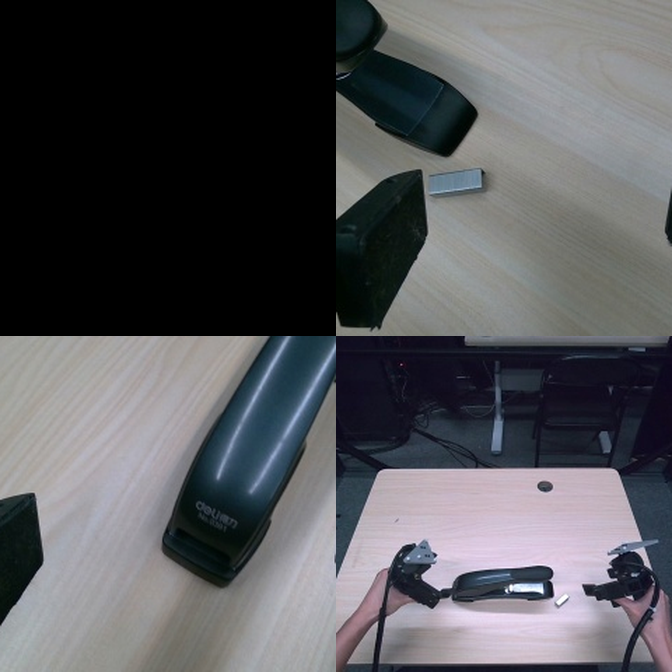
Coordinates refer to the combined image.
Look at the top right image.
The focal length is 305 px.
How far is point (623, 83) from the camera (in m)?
0.19
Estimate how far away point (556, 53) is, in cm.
20.9
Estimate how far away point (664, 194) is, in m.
0.17
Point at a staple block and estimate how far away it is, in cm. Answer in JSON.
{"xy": [456, 182], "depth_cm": 18.2}
